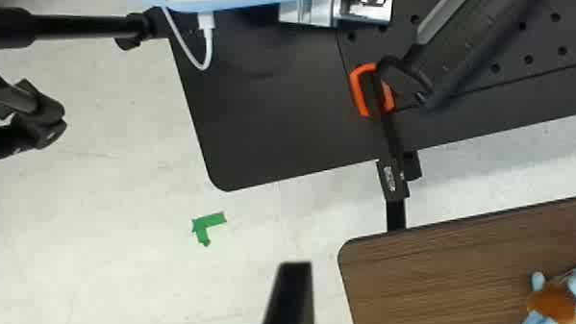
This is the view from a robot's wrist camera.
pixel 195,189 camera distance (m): 1.52
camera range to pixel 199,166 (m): 1.51
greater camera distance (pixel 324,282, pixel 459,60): pixel 324,282
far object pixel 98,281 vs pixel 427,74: pixel 98,281
